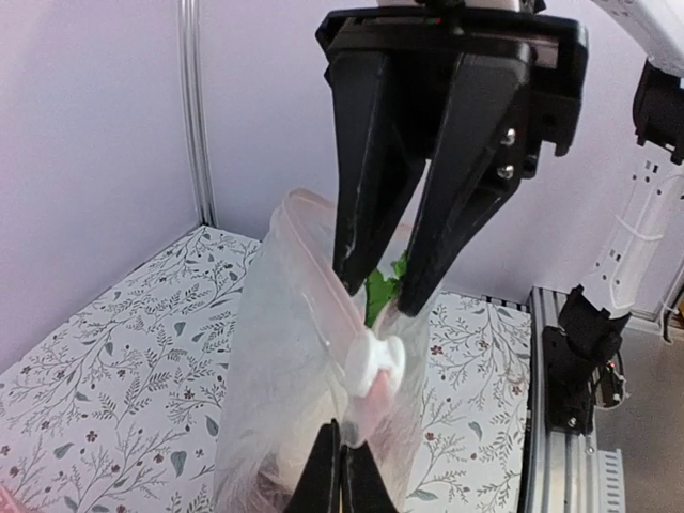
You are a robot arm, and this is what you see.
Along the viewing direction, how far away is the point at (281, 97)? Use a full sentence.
The picture puts the point at (281, 97) at a depth of 24.9 inches.
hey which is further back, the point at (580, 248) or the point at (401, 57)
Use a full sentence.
Between the point at (580, 248) and the point at (401, 57), the object deeper in the scene is the point at (580, 248).
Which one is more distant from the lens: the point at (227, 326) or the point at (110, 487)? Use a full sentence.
Given the point at (227, 326) and the point at (110, 487), the farther one from the lens is the point at (227, 326).
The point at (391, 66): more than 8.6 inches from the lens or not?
no
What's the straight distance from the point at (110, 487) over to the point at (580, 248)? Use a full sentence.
Between the point at (110, 487) and the point at (580, 248), the distance is 30.7 inches.
